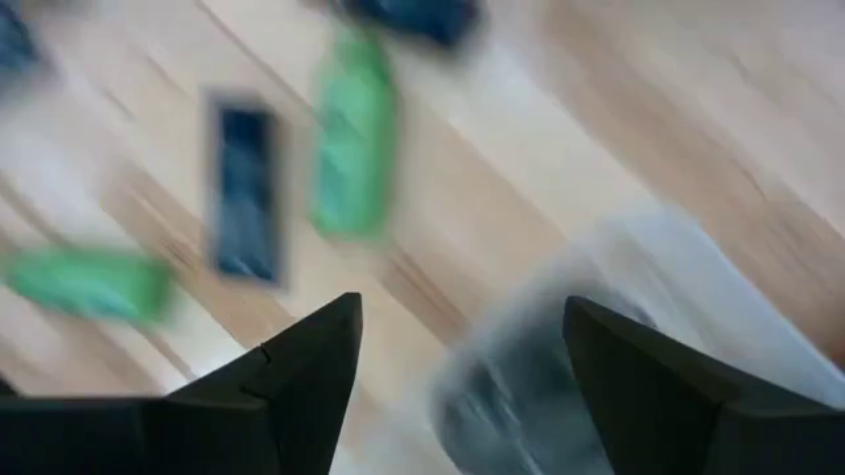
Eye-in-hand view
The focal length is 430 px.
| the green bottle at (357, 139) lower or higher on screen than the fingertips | Higher. |
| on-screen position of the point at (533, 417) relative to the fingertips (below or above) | Below. |
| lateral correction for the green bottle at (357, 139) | Left. |
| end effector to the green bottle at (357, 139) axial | 11.4 centimeters. |
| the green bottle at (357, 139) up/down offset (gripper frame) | Up by 3.0 centimeters. |
